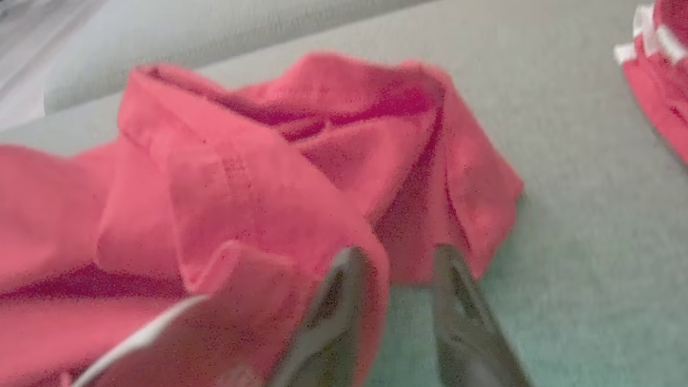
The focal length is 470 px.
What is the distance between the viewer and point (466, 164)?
0.140 meters

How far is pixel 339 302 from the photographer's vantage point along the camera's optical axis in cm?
8.5

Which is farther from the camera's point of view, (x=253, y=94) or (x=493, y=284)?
(x=253, y=94)

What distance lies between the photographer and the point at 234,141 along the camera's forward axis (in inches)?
4.71

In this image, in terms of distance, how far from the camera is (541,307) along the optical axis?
5.58 inches

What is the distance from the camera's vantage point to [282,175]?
11.2 centimetres

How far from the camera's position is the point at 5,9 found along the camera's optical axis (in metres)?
3.210

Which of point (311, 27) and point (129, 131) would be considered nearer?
point (129, 131)

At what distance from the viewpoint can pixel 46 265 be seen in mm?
137

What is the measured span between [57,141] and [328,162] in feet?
0.915

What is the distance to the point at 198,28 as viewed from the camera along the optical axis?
0.583m

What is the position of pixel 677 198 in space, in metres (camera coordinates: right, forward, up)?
(0.118, 0.154, -0.001)

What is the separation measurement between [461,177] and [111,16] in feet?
2.220

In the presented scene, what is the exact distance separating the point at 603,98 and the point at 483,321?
173 millimetres

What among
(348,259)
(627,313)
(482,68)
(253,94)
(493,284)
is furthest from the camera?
(482,68)

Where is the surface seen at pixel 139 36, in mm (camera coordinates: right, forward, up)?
(-247, 605, 190)

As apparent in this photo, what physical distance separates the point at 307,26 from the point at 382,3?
0.088 meters

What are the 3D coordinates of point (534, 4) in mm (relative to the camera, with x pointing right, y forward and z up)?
(124, 303, 124)

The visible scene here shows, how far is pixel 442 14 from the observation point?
329mm

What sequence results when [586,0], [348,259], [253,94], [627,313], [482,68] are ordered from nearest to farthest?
[348,259]
[627,313]
[253,94]
[482,68]
[586,0]

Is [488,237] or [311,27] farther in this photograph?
[311,27]

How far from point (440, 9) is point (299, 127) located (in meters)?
0.219

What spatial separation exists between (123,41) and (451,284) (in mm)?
630
